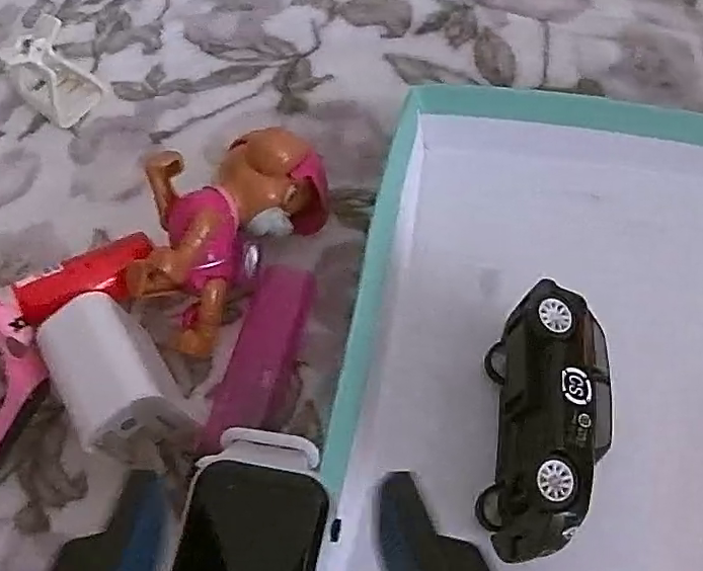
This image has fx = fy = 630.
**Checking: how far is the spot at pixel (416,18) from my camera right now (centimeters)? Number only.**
27.9

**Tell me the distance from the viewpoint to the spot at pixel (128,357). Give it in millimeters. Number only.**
161

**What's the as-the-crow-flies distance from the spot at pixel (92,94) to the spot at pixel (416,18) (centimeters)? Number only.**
16.6

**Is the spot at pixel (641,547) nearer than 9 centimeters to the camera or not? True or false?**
false

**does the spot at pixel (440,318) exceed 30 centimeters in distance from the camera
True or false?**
false

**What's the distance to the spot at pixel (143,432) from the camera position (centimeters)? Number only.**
16.4

